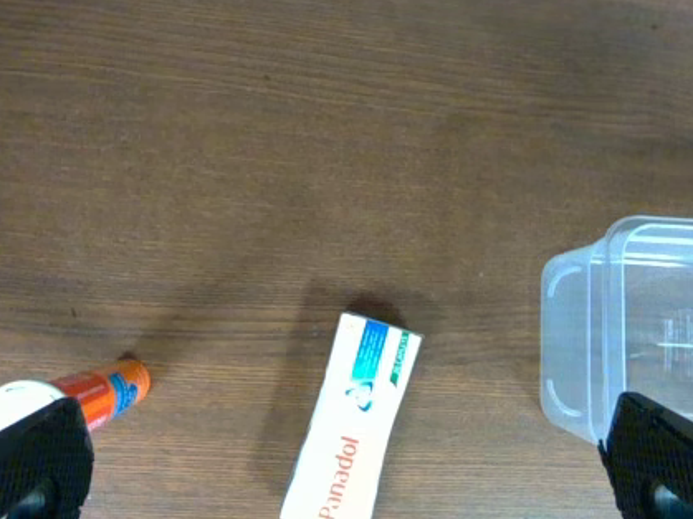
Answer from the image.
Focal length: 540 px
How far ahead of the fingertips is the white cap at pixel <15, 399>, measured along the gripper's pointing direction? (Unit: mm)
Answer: Roughly 74mm ahead of the tips.
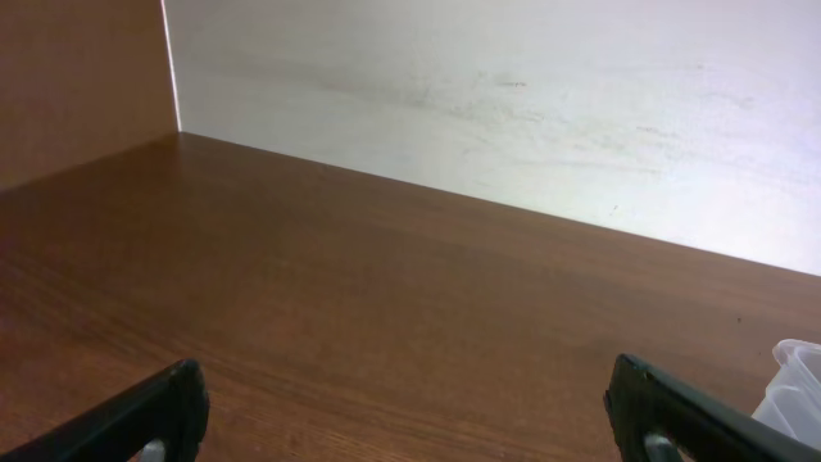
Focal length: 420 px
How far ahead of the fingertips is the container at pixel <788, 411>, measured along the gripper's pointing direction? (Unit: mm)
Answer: Roughly 99mm ahead of the tips.
